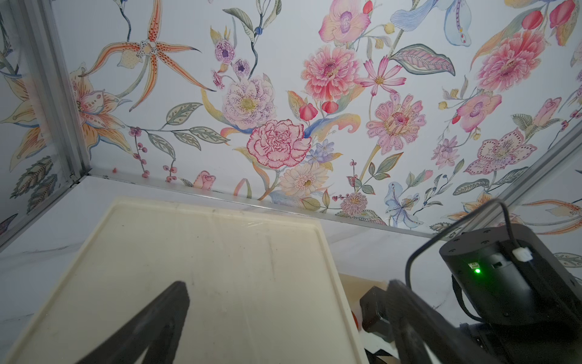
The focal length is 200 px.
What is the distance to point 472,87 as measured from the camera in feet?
1.57

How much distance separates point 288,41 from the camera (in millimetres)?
397

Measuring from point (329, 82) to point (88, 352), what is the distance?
1.597 ft

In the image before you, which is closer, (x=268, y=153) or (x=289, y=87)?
(x=289, y=87)

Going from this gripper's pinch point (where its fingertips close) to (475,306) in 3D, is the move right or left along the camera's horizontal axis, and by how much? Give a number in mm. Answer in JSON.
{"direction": "right", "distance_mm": 166}

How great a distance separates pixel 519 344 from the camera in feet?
0.54

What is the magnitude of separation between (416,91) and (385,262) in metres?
0.40

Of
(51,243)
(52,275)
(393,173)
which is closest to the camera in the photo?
(52,275)

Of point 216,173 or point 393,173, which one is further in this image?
point 393,173

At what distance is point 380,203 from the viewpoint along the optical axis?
0.67m

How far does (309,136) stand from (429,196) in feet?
1.53

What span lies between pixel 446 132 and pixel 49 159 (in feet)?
3.05

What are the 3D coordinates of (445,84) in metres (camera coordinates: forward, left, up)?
(0.472, -0.364, 0.203)

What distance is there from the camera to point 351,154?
0.56 m

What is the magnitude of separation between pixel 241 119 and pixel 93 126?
1.052ft

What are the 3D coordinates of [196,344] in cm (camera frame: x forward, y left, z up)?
(14.3, 6.5, -11.0)

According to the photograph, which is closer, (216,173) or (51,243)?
(51,243)

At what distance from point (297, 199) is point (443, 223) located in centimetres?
56.2

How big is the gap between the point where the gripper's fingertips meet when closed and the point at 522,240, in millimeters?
196

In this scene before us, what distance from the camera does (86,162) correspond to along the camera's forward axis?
1.567ft

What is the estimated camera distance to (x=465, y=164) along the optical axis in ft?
1.98

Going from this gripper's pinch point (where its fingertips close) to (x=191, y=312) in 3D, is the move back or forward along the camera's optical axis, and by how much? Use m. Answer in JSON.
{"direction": "forward", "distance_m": 0.062}

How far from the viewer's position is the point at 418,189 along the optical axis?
64.8cm

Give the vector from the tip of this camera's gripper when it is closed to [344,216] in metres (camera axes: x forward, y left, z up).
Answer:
(0.575, -0.185, -0.069)

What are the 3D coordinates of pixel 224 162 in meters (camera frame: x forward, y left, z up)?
(0.523, 0.164, 0.037)

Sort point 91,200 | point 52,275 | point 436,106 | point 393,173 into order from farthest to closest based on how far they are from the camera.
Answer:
point 393,173 > point 436,106 > point 91,200 > point 52,275

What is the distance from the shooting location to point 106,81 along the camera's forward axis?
0.40 metres
